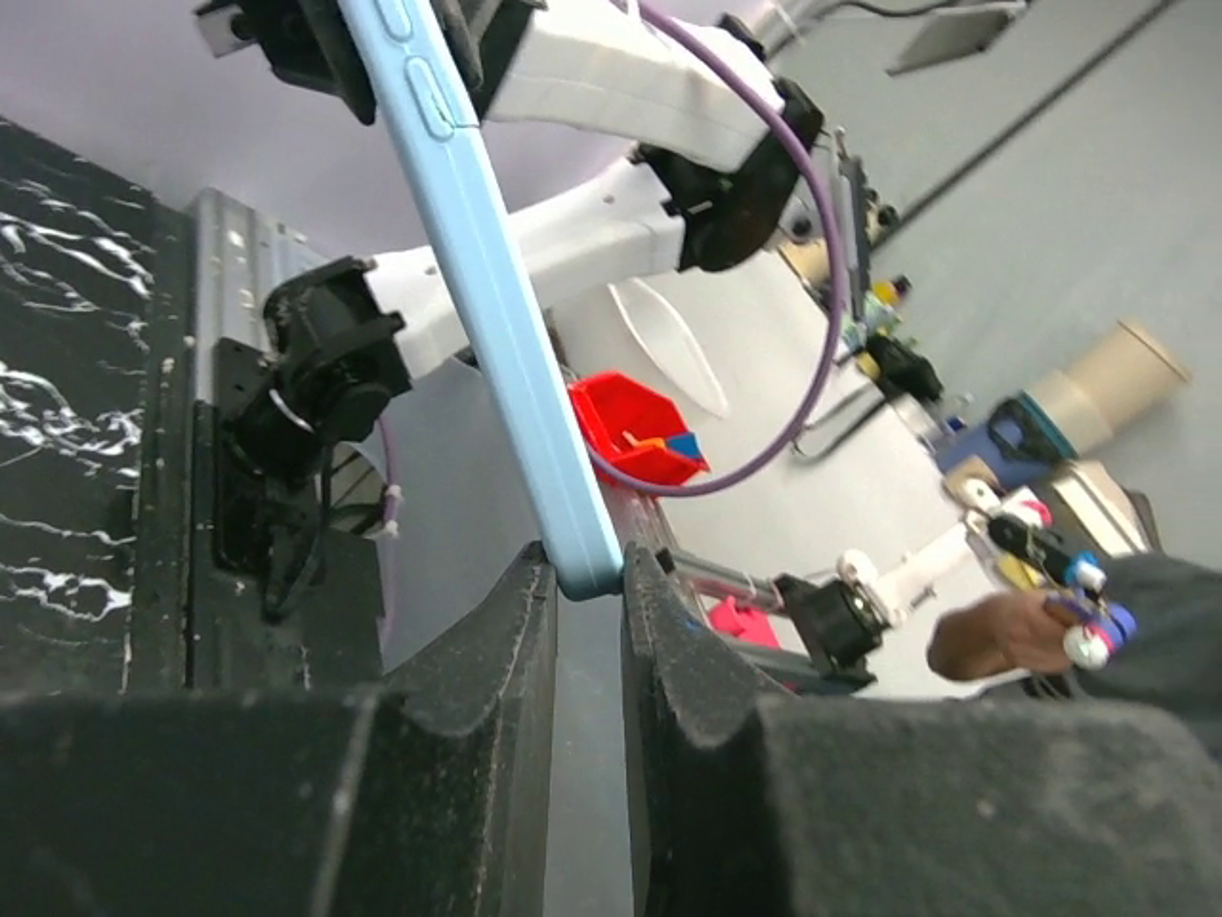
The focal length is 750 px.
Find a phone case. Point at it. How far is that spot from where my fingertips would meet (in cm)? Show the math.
Where the fingertips would meet: at (587, 556), depth ≈ 14.9 cm
Phone case: at (476, 285), depth ≈ 11.8 cm
Forward = object depth − fingertip depth = 11.8 − 14.9 = -3.1 cm
Right of the fingertips ≈ -1.7 cm
Down from the fingertips ≈ -4.6 cm
Straight-line distance = √(forward² + right² + down²) = √((-3.1)² + (-1.7)² + (-4.6)²) = 5.8 cm
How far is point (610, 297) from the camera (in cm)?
119.5
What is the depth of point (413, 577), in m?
0.55
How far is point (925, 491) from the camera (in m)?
2.18
